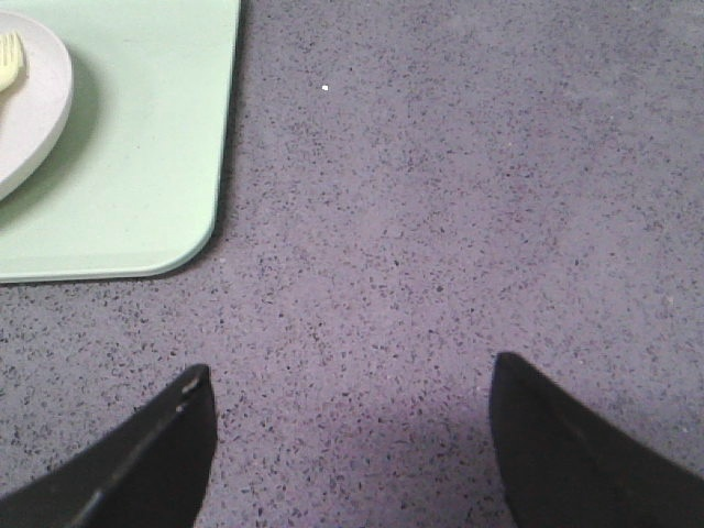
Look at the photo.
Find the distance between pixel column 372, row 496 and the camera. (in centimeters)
About 23.1 centimeters.
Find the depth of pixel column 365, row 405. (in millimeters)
About 251 millimeters.
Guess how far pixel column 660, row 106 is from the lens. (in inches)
About 13.4 inches.
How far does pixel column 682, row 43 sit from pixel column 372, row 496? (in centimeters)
About 35.7 centimeters.
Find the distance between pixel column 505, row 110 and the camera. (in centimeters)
About 34.6 centimeters.
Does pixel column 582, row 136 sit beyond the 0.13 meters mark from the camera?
Yep.
